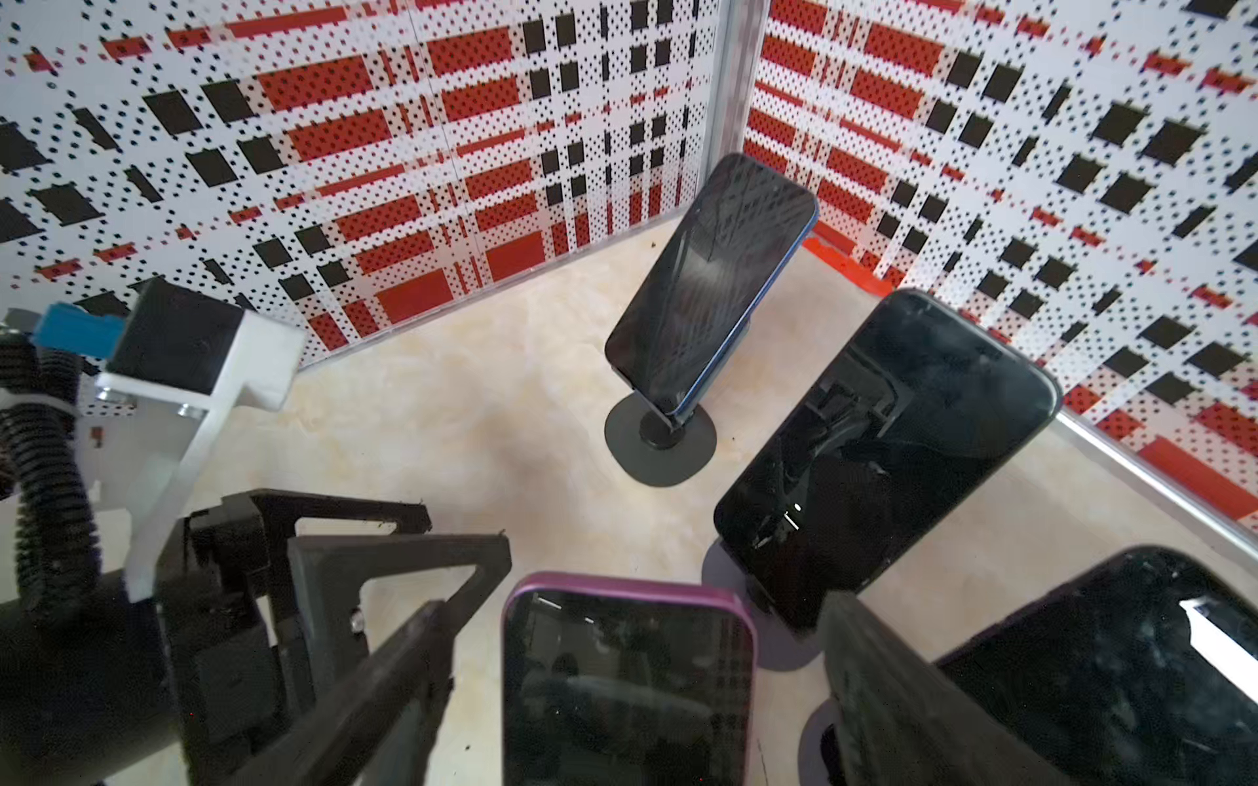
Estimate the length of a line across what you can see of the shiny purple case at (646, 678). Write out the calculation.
Real span ≈ 6.9 cm
Edges: (501, 678), (753, 678)
Span in the image = 753 − 501 = 252 px
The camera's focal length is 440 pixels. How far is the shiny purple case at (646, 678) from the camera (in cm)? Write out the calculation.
Distance from the camera = focal length × real span ÷ span in the image = 440 × 6.9 ÷ 252 = 12.0 cm
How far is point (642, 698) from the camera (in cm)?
12.0
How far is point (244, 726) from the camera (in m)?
0.127
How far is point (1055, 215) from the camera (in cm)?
34.9
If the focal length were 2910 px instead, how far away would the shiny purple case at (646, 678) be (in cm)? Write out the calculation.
Distance from the camera = focal length × real span ÷ span in the image = 2910 × 6.9 ÷ 252 = 79.7 cm
